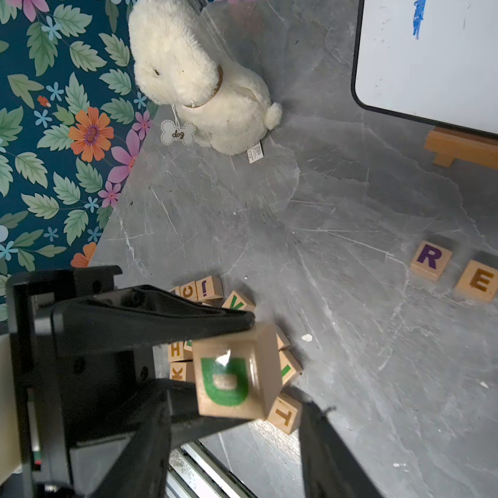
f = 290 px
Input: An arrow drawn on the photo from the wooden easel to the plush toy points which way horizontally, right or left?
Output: left
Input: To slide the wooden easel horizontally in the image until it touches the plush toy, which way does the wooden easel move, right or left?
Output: left
